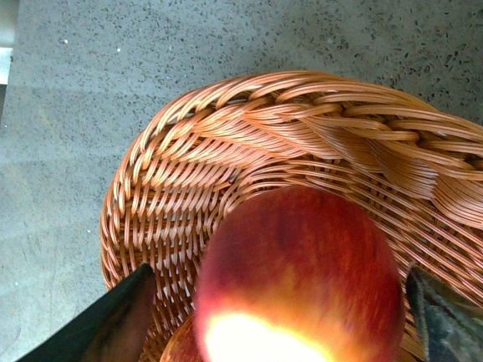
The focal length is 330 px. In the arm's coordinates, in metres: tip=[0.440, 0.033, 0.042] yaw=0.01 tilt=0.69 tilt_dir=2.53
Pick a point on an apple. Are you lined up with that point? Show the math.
Apple: pixel (300, 317)
Where the gripper would land if lowered vertically: (275, 275)
Offset right in the picture ~ 0.014 m
Offset up in the picture ~ -0.004 m
Picture right, in the arm's axes = (cos(yaw), sin(yaw)) = (cos(0.01), sin(0.01)) = (1.000, 0.010)
Picture up, in the arm's axes = (-sin(yaw), cos(yaw)) = (-0.010, 1.000)
Move = offset right * picture right + offset up * picture up = 0.014 * (1.000, 0.010) + (-0.004) * (-0.010, 1.000) = (0.014, -0.004) m
New position = tip + move = (0.440, 0.033) + (0.014, -0.004) = (0.454, 0.029) m
Distance to move = sqrt(0.014**2 + (-0.004)**2) = 0.015 m
Lined up (within 0.02 m)? 0.015 < 0.02, so yes
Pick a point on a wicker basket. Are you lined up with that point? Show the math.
Wicker basket: pixel (259, 150)
Where the gripper would land if lowered vertically: (275, 275)
Offset right in the picture ~ -0.050 m
Offset up in the picture ~ 0.039 m
Picture right, in the arm's axes = (cos(yaw), sin(yaw)) = (cos(0.01), sin(0.01)) = (1.000, 0.010)
Picture up, in the arm's axes = (-sin(yaw), cos(yaw)) = (-0.010, 1.000)
Move = offset right * picture right + offset up * picture up = -0.050 * (1.000, 0.010) + 0.039 * (-0.010, 1.000) = (-0.050, 0.038) m
New position = tip + move = (0.440, 0.033) + (-0.050, 0.038) = (0.390, 0.071) m
Distance to move = sqrt((-0.050)**2 + 0.038**2) = 0.063 m
Lined up (within 0.02 m)? 0.063 >= 0.02, so no
